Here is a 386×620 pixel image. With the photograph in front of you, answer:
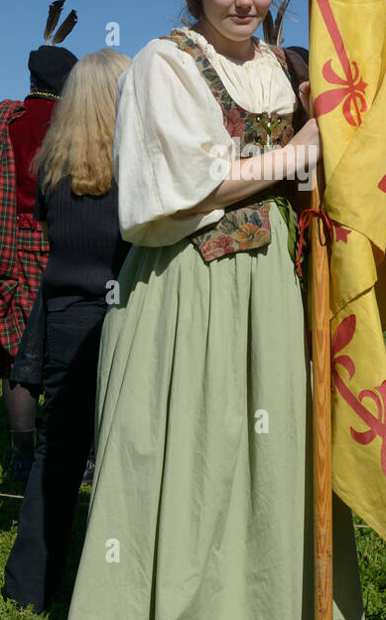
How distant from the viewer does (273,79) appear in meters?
2.65

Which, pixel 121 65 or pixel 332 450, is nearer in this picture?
pixel 332 450

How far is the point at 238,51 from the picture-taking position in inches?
103

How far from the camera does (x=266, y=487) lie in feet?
8.49

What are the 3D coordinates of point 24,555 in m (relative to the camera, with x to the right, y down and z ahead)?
(-0.61, 0.89, 3.68)

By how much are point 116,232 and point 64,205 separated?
0.22 meters

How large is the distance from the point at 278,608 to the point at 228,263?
92 cm

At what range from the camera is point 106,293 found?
3671 mm

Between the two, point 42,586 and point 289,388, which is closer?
point 289,388

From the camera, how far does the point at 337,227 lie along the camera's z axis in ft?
7.67

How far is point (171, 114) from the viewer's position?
2398 mm

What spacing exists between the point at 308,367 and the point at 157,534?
1.95ft

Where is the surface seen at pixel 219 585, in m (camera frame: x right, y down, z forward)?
(0.07, 0.73, 2.64)

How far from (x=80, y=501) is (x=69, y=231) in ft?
5.76

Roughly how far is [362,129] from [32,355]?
6.26ft

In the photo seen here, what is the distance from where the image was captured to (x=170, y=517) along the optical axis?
2.58 meters

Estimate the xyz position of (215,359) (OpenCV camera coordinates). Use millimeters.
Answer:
(61, 127, 2560)

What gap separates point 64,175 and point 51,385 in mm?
785

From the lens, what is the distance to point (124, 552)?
263cm

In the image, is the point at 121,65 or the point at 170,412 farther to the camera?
the point at 121,65

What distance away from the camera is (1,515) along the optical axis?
4724mm
